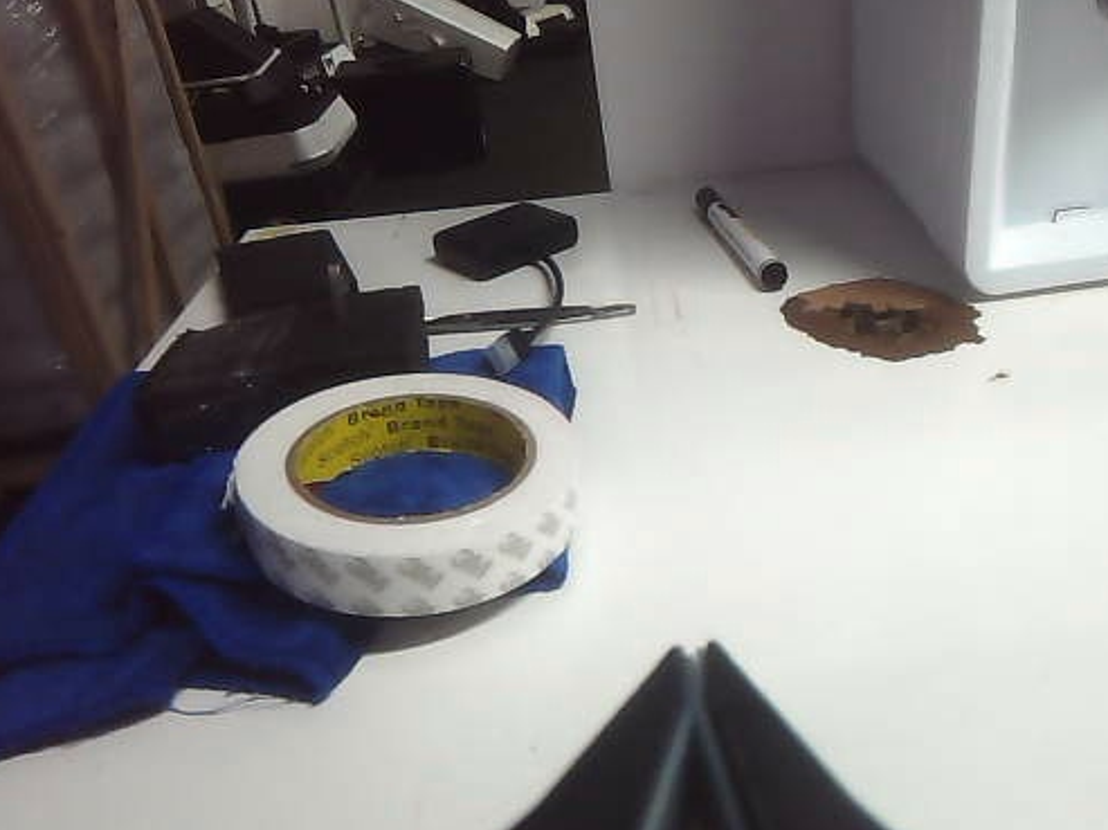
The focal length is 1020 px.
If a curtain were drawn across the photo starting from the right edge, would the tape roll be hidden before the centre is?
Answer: no
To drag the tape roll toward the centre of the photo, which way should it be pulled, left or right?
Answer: right
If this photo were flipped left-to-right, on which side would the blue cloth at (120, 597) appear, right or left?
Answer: right
